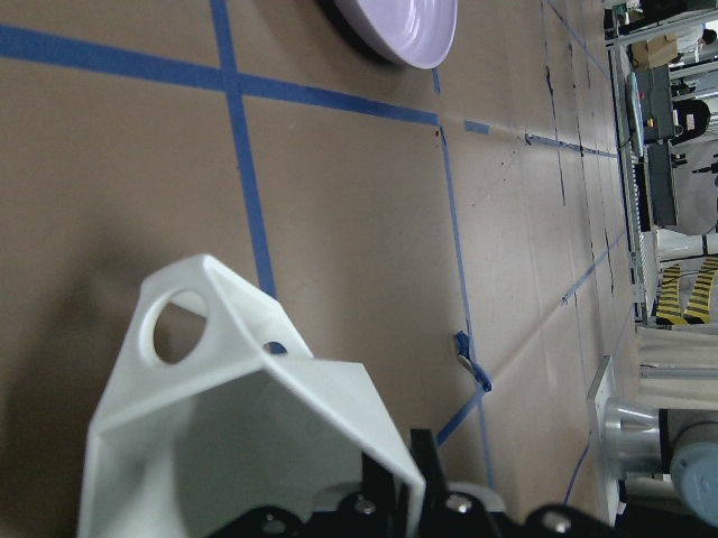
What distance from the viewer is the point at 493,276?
1.697ft

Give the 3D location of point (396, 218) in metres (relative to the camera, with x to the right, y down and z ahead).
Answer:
(0.022, -0.034, 0.353)

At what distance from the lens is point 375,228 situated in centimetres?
32.7

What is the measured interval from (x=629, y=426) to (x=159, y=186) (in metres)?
0.980

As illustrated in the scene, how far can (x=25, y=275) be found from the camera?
0.500 feet

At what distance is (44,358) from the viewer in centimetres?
15.5

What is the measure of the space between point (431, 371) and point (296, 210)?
0.585 feet

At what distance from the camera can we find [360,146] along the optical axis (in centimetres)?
31.9

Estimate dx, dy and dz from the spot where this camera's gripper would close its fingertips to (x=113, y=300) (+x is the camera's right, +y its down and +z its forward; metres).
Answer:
(-0.096, -0.047, 0.015)

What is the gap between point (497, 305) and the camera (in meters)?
0.521

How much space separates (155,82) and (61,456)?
0.134 m

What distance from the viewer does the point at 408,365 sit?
0.351 m

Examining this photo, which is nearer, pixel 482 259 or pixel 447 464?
pixel 447 464

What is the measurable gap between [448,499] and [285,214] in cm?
16.9

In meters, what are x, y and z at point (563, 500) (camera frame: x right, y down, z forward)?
(0.269, 0.313, 0.697)

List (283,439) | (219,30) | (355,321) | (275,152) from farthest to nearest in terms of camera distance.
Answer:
(355,321) > (275,152) > (219,30) > (283,439)

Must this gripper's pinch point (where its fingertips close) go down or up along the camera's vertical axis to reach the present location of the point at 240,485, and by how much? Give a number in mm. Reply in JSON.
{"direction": "down", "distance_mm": 21}

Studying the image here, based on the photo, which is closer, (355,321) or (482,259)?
(355,321)

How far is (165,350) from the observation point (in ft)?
0.625

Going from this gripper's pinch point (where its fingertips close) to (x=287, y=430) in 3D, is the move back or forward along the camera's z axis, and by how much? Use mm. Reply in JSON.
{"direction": "forward", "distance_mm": 41}

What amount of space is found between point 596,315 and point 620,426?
0.729 ft

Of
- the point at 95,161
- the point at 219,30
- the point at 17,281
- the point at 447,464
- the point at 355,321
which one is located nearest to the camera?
the point at 17,281

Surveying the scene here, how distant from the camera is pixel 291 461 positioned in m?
0.199

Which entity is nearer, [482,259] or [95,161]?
[95,161]

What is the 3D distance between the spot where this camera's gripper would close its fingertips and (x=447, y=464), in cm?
25.2

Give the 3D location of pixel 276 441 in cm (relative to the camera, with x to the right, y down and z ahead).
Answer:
(-3.4, 6.7, 20.0)

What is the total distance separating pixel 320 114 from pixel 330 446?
179 mm
